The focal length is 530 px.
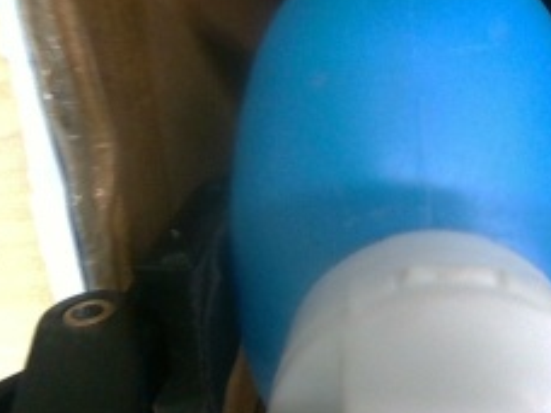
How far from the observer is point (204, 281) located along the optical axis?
2.91 inches

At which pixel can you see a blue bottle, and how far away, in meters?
(419, 126), 0.069 meters

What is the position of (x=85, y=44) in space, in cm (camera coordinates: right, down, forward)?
(-2.5, -2.2, 7.3)

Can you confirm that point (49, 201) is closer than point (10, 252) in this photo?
Yes

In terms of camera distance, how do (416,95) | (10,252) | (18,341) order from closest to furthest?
(416,95)
(10,252)
(18,341)

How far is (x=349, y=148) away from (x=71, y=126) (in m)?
0.037

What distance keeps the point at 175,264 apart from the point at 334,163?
0.025 metres

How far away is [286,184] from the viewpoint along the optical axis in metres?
0.075

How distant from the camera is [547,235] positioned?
6.8 cm

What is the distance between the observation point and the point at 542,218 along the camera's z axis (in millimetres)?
68

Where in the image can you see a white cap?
[450, 368]

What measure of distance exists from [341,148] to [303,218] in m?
0.011

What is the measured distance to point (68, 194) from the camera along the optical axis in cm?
7.7

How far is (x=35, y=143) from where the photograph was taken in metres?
0.267

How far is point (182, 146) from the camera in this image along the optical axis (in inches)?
3.45

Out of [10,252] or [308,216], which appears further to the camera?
[10,252]

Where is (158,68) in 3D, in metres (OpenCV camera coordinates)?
(-0.020, -0.025, 0.095)

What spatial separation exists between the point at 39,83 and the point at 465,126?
56 millimetres

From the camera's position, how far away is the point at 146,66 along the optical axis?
0.091 m
